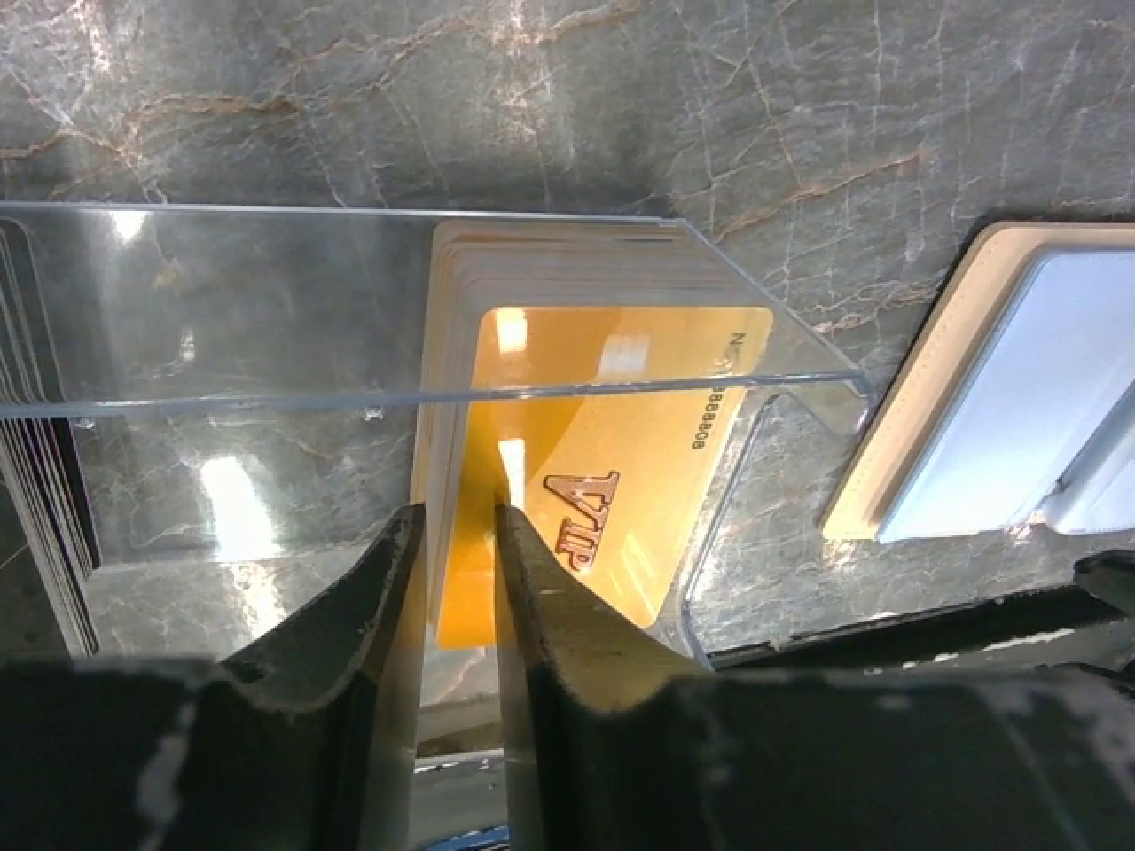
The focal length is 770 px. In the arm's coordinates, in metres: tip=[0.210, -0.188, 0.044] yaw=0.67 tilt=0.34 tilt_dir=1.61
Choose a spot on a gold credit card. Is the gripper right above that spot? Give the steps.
Gold credit card: pixel (600, 461)
Going straight down, the gripper lands at: (459, 523)
Offset right in the image ≈ 0.027 m
Offset up in the image ≈ 0.010 m
Image right, in the arm's axes = (cos(yaw), sin(yaw)) = (cos(0.67), sin(0.67)) = (0.784, 0.621)
Image up, in the arm's axes = (-sin(yaw), cos(yaw)) = (-0.621, 0.784)
Move = offset right × image right + offset up × image up = 0.027 × (0.784, 0.621) + 0.010 × (-0.621, 0.784) = (0.015, 0.025) m
Goal = tip + move = (0.210, -0.188) + (0.015, 0.025) = (0.225, -0.163) m
Length of the move = √(0.015² + 0.025²) = 0.029 m
Lined up (within 0.02 m)? 0.029 ≥ 0.02, so no
